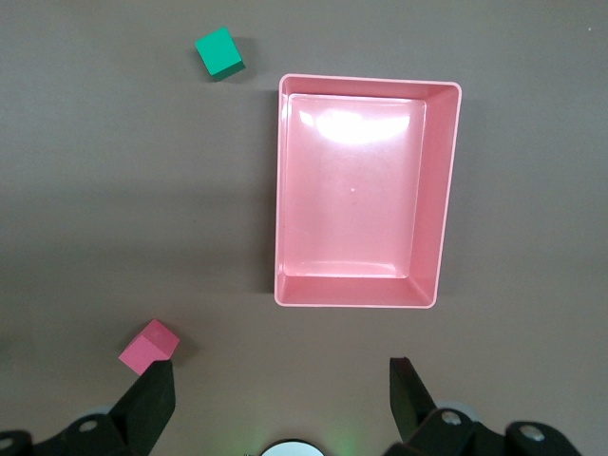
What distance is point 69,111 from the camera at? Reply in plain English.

Around 22.1 inches.

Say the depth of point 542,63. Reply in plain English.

About 22.4 inches.

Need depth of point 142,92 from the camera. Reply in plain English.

Approximately 22.0 inches.

